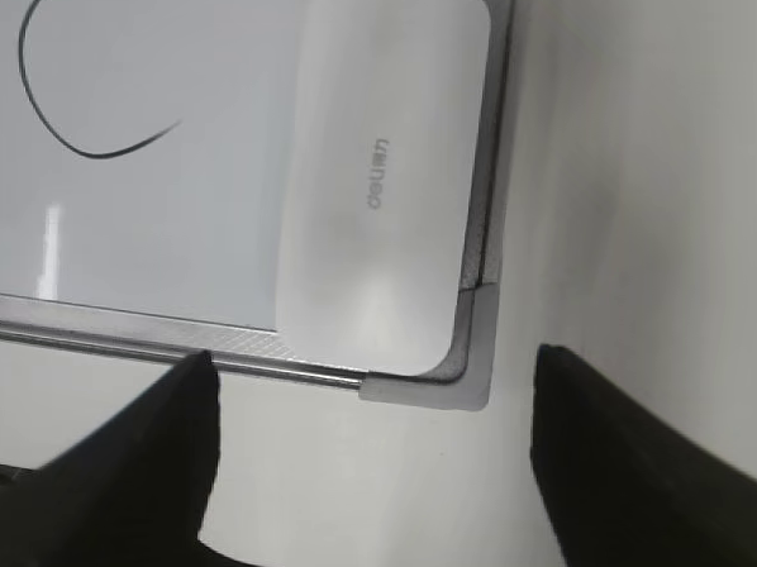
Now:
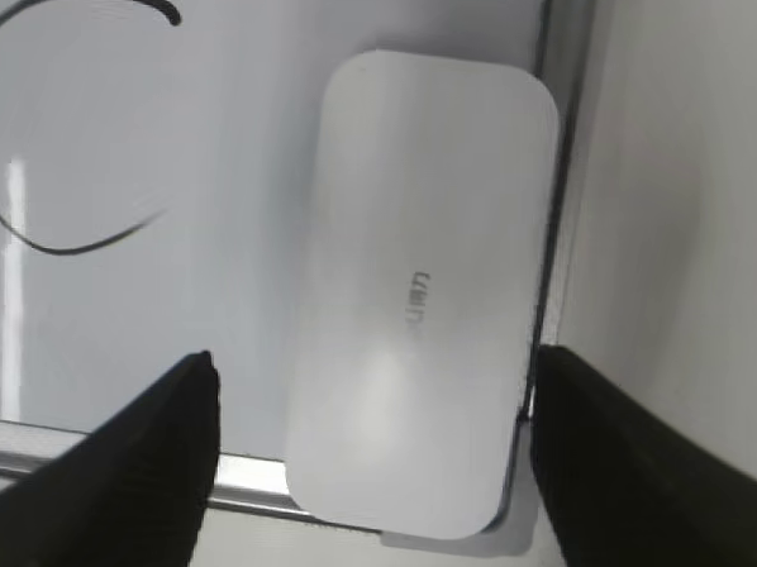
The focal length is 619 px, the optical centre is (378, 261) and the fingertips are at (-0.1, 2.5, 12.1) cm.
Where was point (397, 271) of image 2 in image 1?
[362, 139]
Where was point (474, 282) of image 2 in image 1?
[424, 146]
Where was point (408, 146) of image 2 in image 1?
[371, 36]
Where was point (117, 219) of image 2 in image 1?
[141, 129]
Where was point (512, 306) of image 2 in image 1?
[455, 167]
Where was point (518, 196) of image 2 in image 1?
[459, 77]
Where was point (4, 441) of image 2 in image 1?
[45, 317]
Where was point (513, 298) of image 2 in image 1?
[455, 159]
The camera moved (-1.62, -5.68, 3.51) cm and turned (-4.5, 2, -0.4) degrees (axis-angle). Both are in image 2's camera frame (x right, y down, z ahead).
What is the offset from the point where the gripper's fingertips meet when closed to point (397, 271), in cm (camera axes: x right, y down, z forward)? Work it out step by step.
In image 1: (362, 139)
Lens distortion: small
With the camera's turn undone = (362, 139) rotated by (4.5, -2, 0.4) degrees = (341, 87)
Parallax in y = 87 − 271 = -184 px
Pixels from centre = 87 − 261 = -174 px
Depth = (focal length × move down − pixels from centre × move ahead) ÷ parallax = (619 × (-5.68) − (-174) × 3.51) ÷ (-184) = (-3515.92 − (-610.74)) ÷ (-184) = -2905.18 ÷ (-184) = 15.8 cm
Right of the camera = (x − centre x) × depth ÷ focal length = (397 − 378) × 15.8 ÷ 619 = 0.5 cm
Down from the camera = (y − centre y) × depth ÷ focal length = (271 − 261) × 15.8 ÷ 619 = 0.3 cm
From the fingertips = (right, down, depth) − fingertips = (0.5, 0.3, 15.8) − (-0.1, 2.5, 12.1) = (0.6, -2.2, 3.7) cm
Is that point where the fingertips would close? no
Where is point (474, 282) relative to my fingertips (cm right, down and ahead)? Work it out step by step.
In image 1: (424, 146)
Lens distortion: small
With the camera's turn undone = (424, 146) rotated by (4.5, -2, 0.4) degrees = (404, 95)
Parallax in y = 95 − 282 = -187 px
Pixels from centre = 95 − 261 = -166 px
Depth = (focal length × move down − pixels from centre × move ahead) ÷ parallax = (619 × (-5.68) − (-166) × 3.51) ÷ (-187) = (-3515.92 − (-582.66)) ÷ (-187) = -2933.26 ÷ (-187) = 15.7 cm
Right of the camera = (x − centre x) × depth ÷ focal length = (474 − 378) × 15.7 ÷ 619 = 2.4 cm
Down from the camera = (y − centre y) × depth ÷ focal length = (282 − 261) × 15.7 ÷ 619 = 0.5 cm
From the fingertips = (right, down, depth) − fingertips = (2.4, 0.5, 15.7) − (-0.1, 2.5, 12.1) = (2.5, -2.0, 3.6) cm
Is that point where the fingertips would close? no
